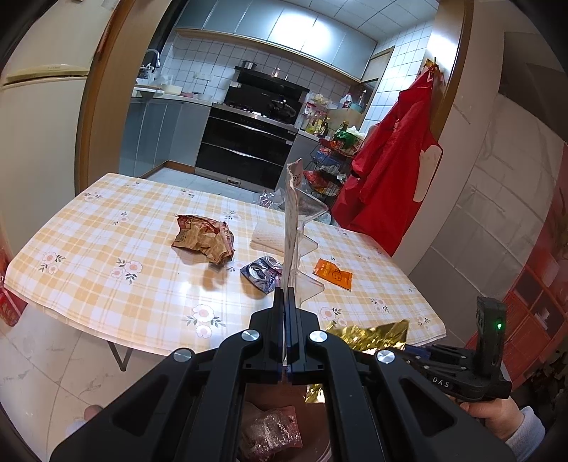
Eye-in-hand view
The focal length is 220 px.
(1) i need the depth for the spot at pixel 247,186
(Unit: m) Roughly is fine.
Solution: 2.29m
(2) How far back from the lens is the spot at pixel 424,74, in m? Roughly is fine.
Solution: 0.69m
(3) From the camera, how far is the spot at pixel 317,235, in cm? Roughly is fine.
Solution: 79cm
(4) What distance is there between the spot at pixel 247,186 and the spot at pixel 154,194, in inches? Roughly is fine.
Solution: 68in
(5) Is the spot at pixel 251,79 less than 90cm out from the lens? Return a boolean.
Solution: false
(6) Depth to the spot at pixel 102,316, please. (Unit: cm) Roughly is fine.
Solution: 24cm
